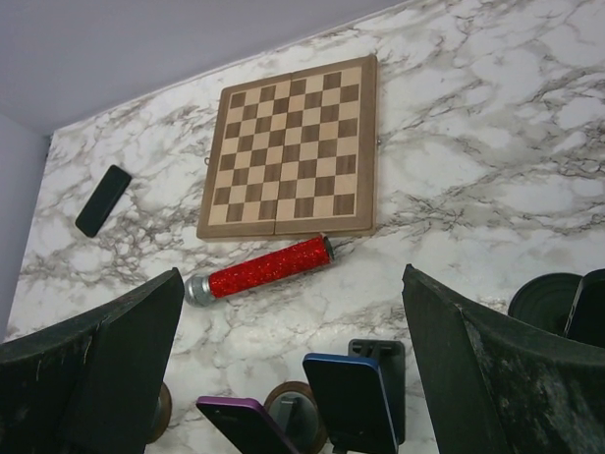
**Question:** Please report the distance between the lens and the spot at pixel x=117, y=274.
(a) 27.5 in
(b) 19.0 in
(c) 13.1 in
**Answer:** a

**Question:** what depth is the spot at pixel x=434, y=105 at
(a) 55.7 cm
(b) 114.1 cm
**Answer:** a

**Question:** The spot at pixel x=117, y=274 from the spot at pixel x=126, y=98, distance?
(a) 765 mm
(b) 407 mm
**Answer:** b

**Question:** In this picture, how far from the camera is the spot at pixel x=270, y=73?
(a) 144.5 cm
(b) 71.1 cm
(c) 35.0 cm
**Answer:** b

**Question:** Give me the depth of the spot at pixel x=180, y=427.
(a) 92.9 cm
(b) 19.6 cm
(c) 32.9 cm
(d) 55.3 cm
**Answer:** d

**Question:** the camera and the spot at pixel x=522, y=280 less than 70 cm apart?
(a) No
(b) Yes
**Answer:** b

